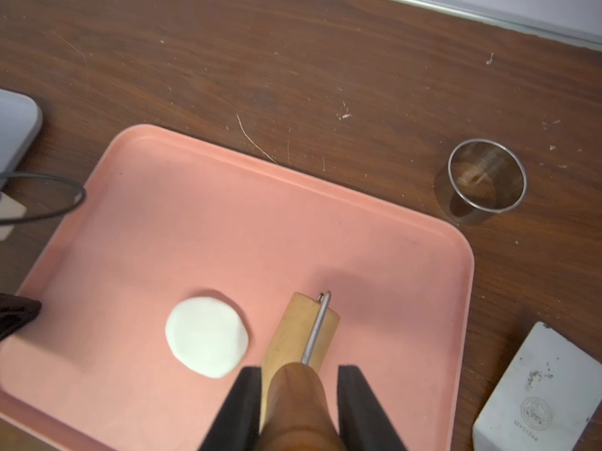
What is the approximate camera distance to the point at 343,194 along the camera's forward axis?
305 millimetres

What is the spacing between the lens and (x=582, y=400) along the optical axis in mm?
244

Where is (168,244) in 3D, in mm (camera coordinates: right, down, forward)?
(-135, 18, 277)

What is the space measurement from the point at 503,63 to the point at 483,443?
0.422 meters

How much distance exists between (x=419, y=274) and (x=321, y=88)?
0.241 metres

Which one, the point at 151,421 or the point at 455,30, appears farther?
the point at 455,30

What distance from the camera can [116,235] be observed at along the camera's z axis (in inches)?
10.88

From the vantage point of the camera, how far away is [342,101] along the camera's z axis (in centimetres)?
35.5

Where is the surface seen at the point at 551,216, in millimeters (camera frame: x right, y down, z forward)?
(268, -9, 315)

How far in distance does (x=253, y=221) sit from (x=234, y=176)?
57 millimetres

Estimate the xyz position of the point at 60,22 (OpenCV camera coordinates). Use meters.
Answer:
(-0.343, -0.269, 0.380)

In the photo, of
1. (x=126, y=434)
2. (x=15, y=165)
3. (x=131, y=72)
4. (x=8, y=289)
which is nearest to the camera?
(x=126, y=434)

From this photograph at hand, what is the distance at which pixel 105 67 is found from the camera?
0.355 m

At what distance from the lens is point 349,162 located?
324 mm

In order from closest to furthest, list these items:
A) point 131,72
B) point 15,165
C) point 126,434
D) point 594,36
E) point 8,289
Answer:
point 126,434 → point 8,289 → point 15,165 → point 131,72 → point 594,36

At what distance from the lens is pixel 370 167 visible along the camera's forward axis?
32.3 cm

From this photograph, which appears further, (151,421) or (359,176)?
(359,176)

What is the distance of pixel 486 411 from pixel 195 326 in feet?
0.835

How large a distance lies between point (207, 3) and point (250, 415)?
502 mm

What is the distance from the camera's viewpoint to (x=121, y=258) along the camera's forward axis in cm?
26.8

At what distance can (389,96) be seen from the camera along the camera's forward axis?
362 mm

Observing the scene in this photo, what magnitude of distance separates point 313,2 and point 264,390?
477 mm
